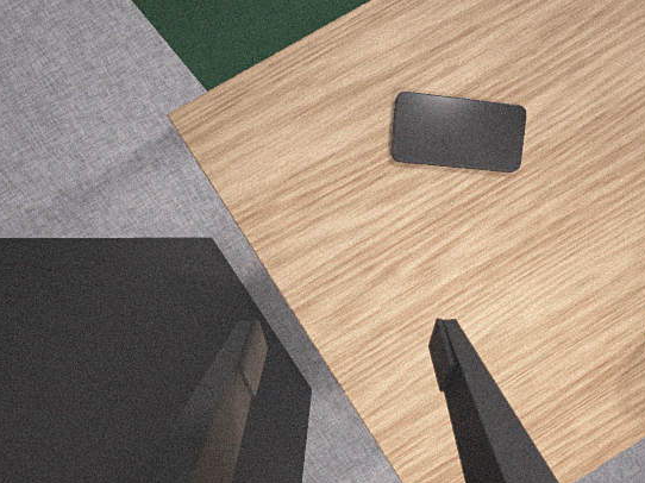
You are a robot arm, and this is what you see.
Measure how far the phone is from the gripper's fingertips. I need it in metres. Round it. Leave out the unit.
0.27

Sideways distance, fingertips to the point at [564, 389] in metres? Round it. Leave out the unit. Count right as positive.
0.26

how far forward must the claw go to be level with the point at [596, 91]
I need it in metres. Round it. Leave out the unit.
0.29

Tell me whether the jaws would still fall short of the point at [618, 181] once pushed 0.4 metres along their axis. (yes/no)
No.

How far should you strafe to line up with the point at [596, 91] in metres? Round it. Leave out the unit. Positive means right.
0.28

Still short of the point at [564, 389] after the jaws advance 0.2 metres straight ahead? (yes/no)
No.

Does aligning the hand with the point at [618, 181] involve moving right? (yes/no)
Yes.

